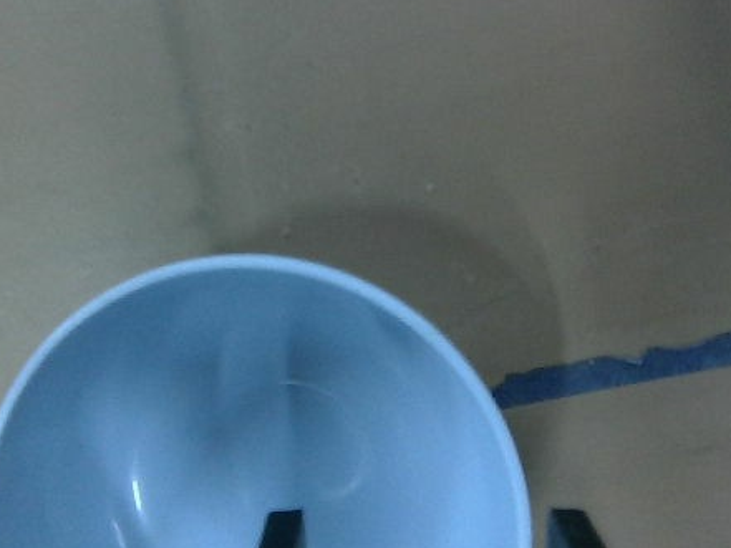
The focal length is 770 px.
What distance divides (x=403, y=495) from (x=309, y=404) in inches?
1.49

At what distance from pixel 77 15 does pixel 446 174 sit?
0.122 metres

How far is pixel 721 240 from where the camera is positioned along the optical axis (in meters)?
0.227

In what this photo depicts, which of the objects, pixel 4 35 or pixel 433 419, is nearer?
pixel 433 419

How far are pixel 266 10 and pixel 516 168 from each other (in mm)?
89

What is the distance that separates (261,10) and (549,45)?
3.41 inches

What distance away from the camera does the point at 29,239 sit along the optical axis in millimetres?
239

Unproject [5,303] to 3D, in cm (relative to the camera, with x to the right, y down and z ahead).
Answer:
(-11.2, 0.9, 24.2)

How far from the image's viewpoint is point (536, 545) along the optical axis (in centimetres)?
23.7

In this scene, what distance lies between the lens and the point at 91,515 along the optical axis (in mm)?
210

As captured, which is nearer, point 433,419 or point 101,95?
point 433,419

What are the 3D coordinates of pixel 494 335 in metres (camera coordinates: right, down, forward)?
(0.039, 0.019, 0.233)

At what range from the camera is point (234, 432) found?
0.742ft

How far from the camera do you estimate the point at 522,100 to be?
22.7cm

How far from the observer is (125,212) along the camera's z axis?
0.237 metres

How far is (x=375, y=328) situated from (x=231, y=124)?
0.078 metres

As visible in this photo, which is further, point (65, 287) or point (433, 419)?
point (65, 287)

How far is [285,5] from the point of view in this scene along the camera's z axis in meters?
0.229

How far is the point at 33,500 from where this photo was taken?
0.643 feet

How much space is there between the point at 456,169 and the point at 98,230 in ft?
0.366

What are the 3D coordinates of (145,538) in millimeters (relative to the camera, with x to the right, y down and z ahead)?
(-62, 75, 219)
